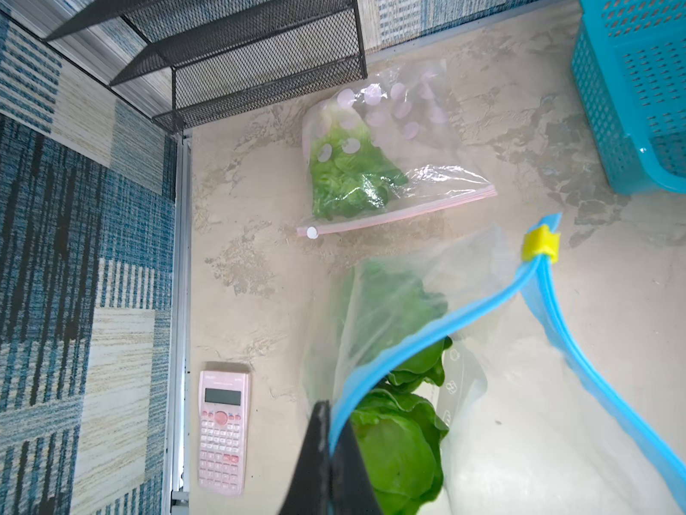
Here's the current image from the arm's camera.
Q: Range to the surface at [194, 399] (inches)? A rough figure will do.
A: The surface at [194, 399] is at a depth of 18 in.
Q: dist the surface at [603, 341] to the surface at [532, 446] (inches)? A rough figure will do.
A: From the surface at [603, 341] to the surface at [532, 446] it is 5 in.
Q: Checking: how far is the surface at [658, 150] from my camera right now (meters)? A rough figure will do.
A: In this image, the depth of the surface at [658, 150] is roughly 0.37 m.
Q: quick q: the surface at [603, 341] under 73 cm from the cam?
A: Yes.
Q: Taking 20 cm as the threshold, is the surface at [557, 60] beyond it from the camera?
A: Yes.
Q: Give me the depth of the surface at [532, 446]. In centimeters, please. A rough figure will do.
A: In this image, the depth of the surface at [532, 446] is roughly 35 cm.
